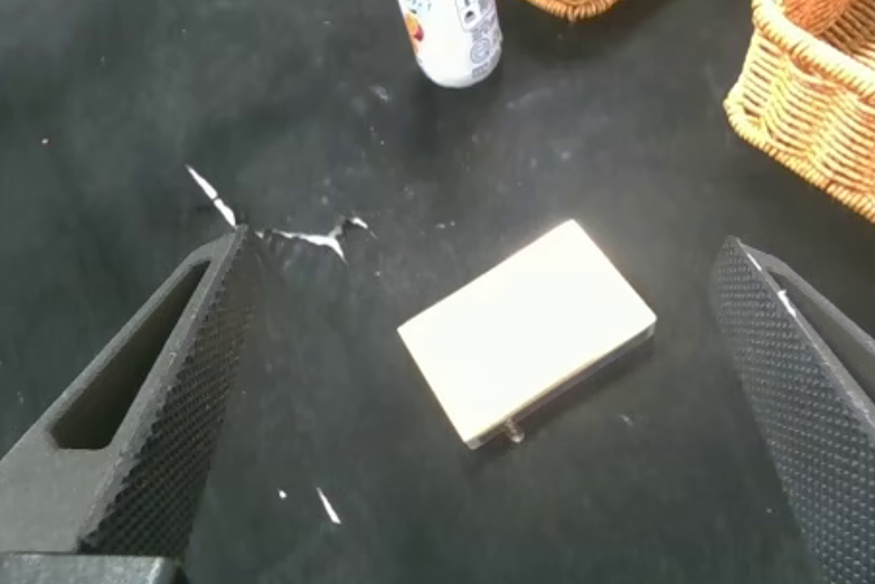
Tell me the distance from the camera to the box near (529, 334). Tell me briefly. Maybe 27.3 cm.
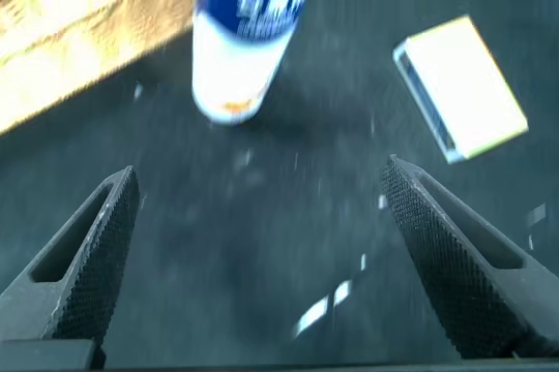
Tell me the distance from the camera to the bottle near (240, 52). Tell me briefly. Maybe 15.2 cm.
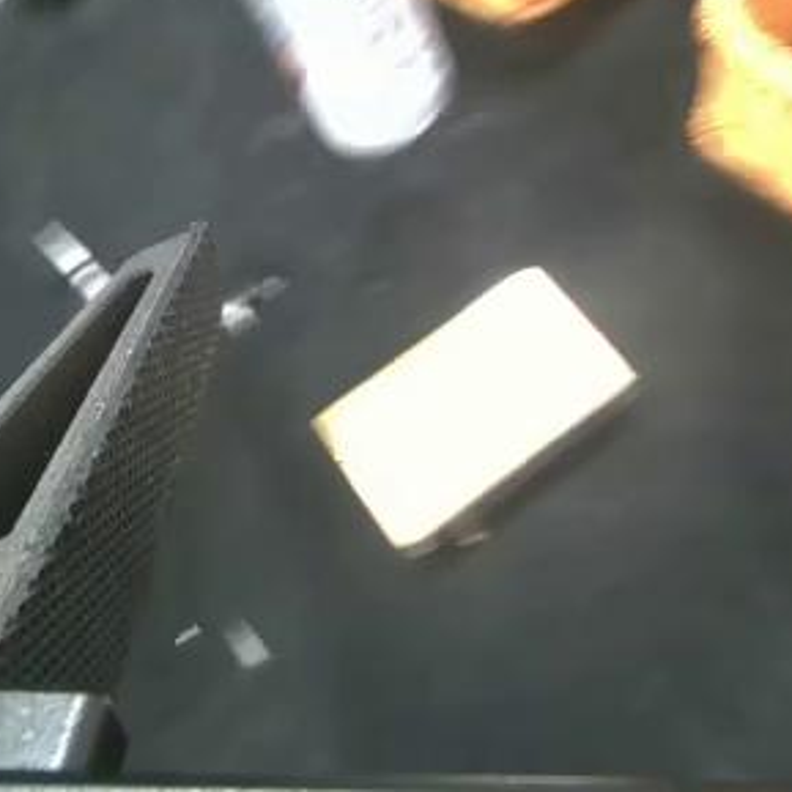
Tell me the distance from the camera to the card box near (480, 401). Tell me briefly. Maybe 32.5 cm.
